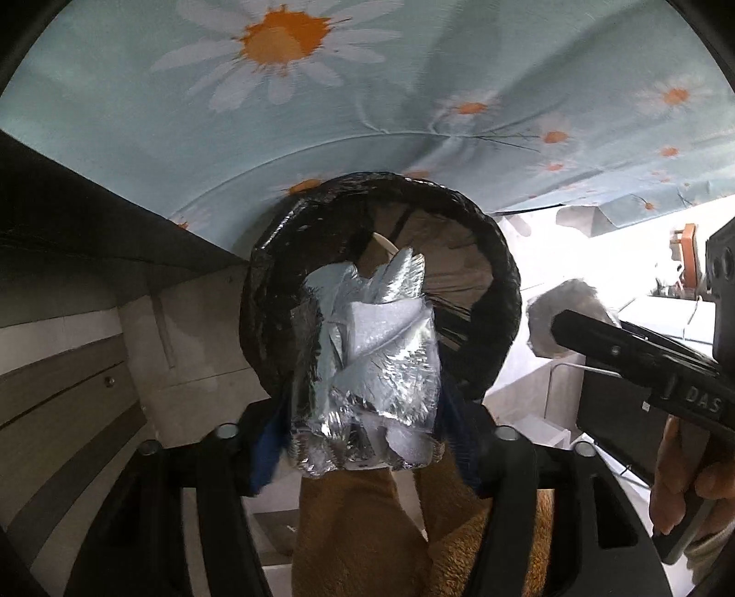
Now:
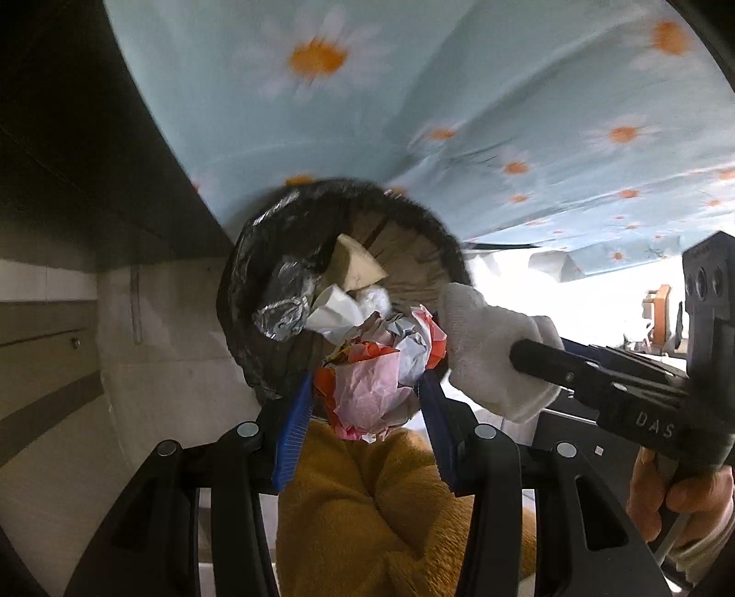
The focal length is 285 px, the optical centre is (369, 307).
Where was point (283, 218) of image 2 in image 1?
[294, 231]
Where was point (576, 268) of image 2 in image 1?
[607, 221]
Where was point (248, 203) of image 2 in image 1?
[251, 222]
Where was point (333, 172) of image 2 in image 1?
[342, 170]
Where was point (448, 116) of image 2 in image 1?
[477, 87]
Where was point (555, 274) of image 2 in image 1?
[585, 229]
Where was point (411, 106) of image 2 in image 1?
[429, 80]
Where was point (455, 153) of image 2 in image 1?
[485, 128]
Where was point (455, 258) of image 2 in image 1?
[496, 241]
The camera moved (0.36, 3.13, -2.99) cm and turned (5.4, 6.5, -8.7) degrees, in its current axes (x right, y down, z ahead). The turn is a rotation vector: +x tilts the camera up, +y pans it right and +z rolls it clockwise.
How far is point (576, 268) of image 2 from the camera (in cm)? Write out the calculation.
Same point in image 1: (607, 221)
Lens distortion: too large to triangulate
Depth by eye ≈ 64.1 cm
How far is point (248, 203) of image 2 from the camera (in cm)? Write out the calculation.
Same point in image 1: (251, 222)
Lens distortion: too large to triangulate
Depth by eye ≈ 23.1 cm
